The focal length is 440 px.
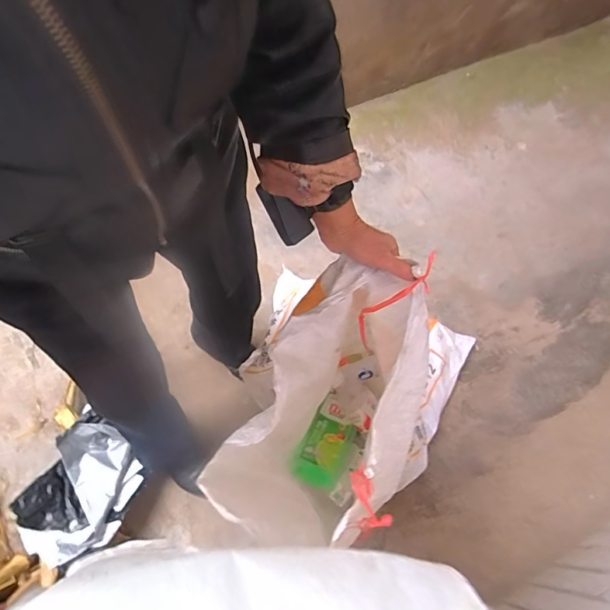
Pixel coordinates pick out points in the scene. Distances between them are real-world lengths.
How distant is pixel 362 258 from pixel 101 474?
2.331 feet

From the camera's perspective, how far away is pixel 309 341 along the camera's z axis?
1.838 ft

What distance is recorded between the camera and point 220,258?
40.69 inches

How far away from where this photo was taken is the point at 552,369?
3.578ft

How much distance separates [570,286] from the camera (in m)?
1.260

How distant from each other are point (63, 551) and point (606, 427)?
1.161 metres

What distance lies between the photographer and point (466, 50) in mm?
1506

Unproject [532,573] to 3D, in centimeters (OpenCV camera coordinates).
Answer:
(45.1, 53.3, 86.7)

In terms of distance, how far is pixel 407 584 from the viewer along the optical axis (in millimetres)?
415

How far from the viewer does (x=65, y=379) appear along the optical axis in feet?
3.337

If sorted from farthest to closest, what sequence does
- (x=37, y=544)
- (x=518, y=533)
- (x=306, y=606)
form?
(x=518, y=533) → (x=37, y=544) → (x=306, y=606)

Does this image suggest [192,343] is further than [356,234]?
Yes

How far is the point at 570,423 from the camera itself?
3.342ft

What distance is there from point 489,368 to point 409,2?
1041 millimetres

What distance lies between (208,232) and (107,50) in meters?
0.875

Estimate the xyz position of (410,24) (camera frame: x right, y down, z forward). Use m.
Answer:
(0.308, -0.816, 1.272)

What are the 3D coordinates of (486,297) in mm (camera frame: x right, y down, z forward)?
(503, -20, 1214)

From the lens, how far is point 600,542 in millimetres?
832

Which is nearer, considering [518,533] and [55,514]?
[55,514]

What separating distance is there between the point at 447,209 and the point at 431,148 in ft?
0.789

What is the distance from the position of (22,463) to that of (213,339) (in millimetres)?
479

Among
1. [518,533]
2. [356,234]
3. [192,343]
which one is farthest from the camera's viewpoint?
[192,343]

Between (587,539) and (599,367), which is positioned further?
(599,367)
